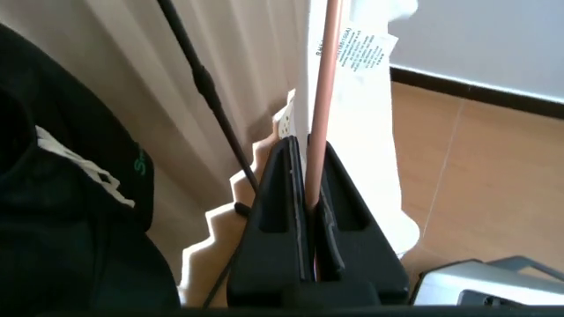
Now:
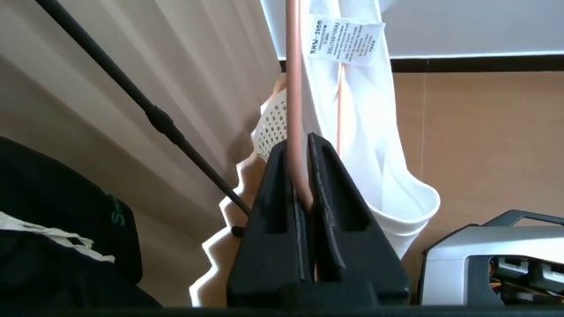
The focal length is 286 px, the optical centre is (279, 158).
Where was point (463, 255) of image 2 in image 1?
[459, 288]
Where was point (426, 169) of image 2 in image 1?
[440, 195]
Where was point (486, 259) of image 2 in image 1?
[482, 297]
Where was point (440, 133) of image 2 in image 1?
[463, 162]
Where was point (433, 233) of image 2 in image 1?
[431, 258]
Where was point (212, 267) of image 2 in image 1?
[210, 237]
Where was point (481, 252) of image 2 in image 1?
[479, 289]
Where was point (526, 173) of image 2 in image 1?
[542, 223]
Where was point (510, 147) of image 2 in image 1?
[532, 194]
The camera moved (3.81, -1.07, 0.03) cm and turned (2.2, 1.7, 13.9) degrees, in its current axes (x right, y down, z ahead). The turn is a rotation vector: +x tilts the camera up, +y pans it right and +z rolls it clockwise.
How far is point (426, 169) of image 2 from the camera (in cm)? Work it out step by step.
Same point in image 1: (440, 195)
Lens distortion: small
With the camera's turn undone = (440, 195) rotated by (-2.2, -1.7, -13.9) degrees = (435, 167)
Shift in x = 435 - 426 = 9 px, too small to triangulate
Depth by eye ≈ 115.6 cm
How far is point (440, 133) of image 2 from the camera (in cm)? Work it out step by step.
Same point in image 1: (463, 162)
Lens distortion: small
With the camera's turn undone = (463, 162) rotated by (-2.2, -1.7, -13.9) degrees = (448, 130)
Shift in x = 448 - 440 = 8 px, too small to triangulate
Depth by eye ≈ 121.7 cm
